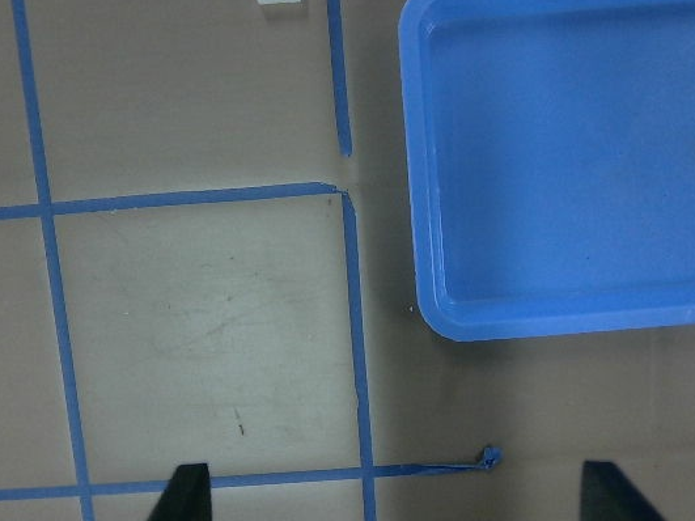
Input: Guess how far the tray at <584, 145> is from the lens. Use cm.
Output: 46.8 cm.
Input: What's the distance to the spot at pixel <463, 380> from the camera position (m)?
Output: 0.502 m.
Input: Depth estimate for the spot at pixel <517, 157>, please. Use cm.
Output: 47.1 cm.
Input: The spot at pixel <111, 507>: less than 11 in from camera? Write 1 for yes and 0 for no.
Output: 0
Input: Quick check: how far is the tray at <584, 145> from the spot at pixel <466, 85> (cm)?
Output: 10.3 cm.
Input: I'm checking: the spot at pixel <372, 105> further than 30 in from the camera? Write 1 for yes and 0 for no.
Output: 0
